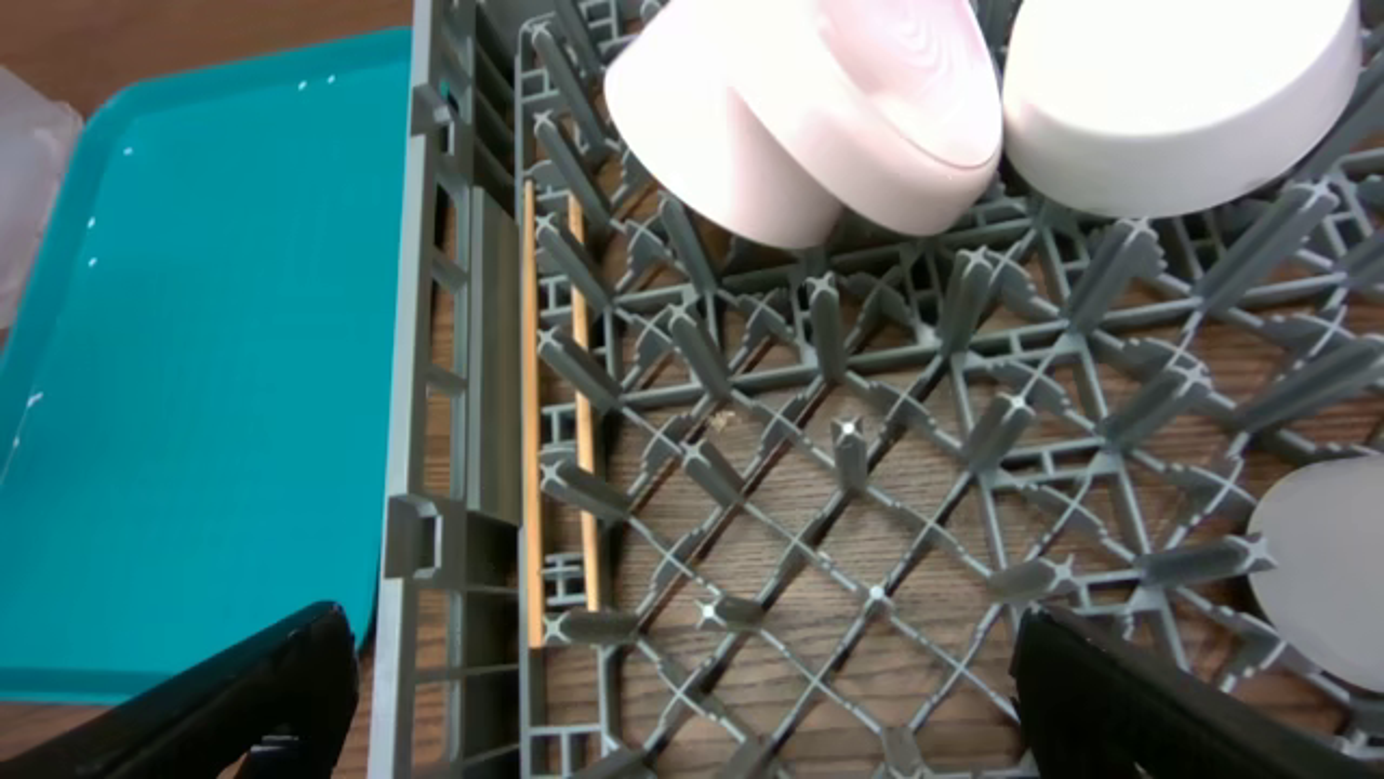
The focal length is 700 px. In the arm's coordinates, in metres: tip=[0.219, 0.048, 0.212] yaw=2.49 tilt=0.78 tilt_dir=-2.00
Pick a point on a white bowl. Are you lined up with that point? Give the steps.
White bowl: at (1175, 96)
Going straight down, the gripper lands at: (795, 633)
Error right in the picture ≈ 0.138 m
Error up in the picture ≈ 0.169 m
Picture right, in the arm's axes = (cos(yaw), sin(yaw)) = (cos(2.49), sin(2.49)) = (-0.795, 0.606)
Picture up, in the arm's axes = (-sin(yaw), cos(yaw)) = (-0.606, -0.795)
Move = error right × picture right + error up × picture up = 0.138 × (-0.795, 0.606) + 0.169 × (-0.606, -0.795) = (-0.212, -0.051) m
Goal = tip + move = (0.219, 0.048) + (-0.212, -0.051) = (0.007, -0.003) m
Length of the move = √((-0.212)² + (-0.051)²) = 0.218 m
Lined up (within 0.02 m)? 0.218 ≥ 0.02, so no
